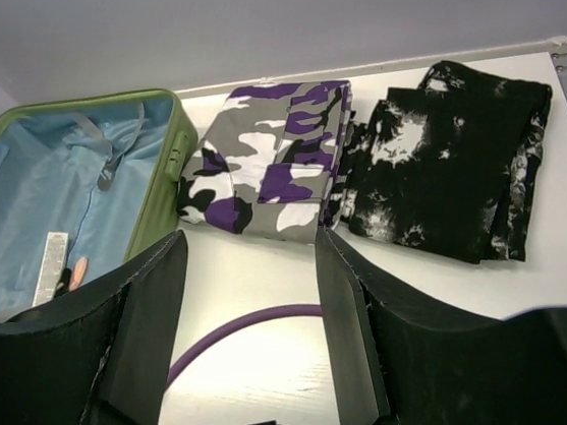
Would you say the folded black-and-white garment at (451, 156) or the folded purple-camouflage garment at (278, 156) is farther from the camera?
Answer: folded purple-camouflage garment
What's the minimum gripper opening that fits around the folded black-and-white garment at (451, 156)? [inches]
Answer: 9.7
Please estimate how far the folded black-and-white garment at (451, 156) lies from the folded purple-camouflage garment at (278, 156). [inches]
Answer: 9.8
